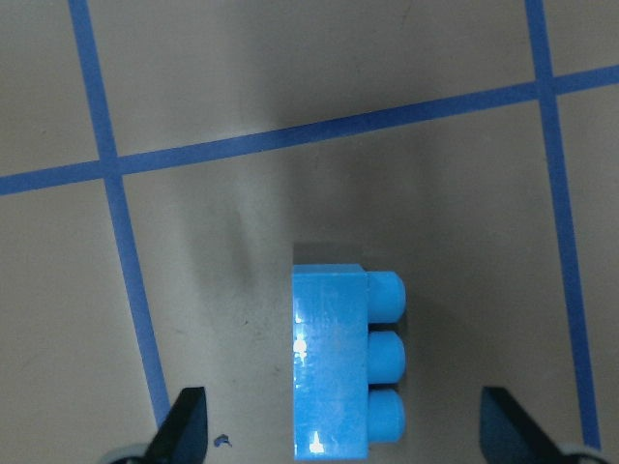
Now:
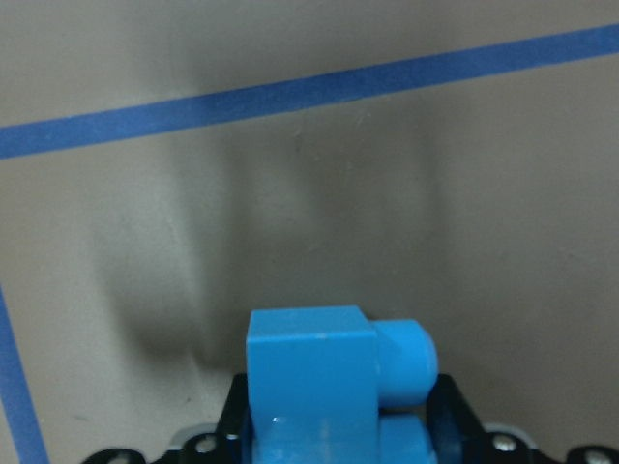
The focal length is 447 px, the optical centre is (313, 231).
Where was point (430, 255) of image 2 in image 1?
[403, 234]
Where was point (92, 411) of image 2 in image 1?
[187, 328]
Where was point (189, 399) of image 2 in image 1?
[247, 323]
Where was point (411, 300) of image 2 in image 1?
[390, 263]
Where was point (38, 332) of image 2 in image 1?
[156, 276]
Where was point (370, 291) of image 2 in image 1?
[364, 256]
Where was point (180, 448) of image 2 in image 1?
on the gripper
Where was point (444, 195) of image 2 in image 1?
[412, 195]
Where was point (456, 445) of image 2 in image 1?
on the gripper
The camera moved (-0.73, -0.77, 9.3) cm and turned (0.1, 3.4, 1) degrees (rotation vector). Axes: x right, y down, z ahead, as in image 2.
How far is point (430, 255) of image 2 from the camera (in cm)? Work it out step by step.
Match in image 1: (403, 234)
Lens distortion: small
With the camera's turn undone = (403, 234) rotated by (-0.1, -3.4, -1) degrees = (376, 233)
Disparity in x = 376 - 430 = -54 px
Pixels from centre = 376 - 313 = 63 px
Depth = (focal length * move right - pixels from centre * move ahead) / disparity = (447 * (-0.73) - 63 * 9.3) / (-54) = (-326.31 - 585.9) / (-54) = -912.21 / (-54) = 16.9 cm
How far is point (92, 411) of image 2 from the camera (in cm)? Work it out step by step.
Match in image 1: (187, 328)
Lens distortion: small
With the camera's turn undone = (187, 328) rotated by (-0.1, -3.4, -1) degrees = (160, 333)
Disparity in y = 333 - 411 = -78 px
Pixels from centre = 333 - 231 = 102 px
Depth = (focal length * move down - pixels from centre * move ahead) / disparity = (447 * (-0.77) - 102 * 9.3) / (-78) = (-344.19 - 948.6) / (-78) = -1292.79 / (-78) = 16.6 cm
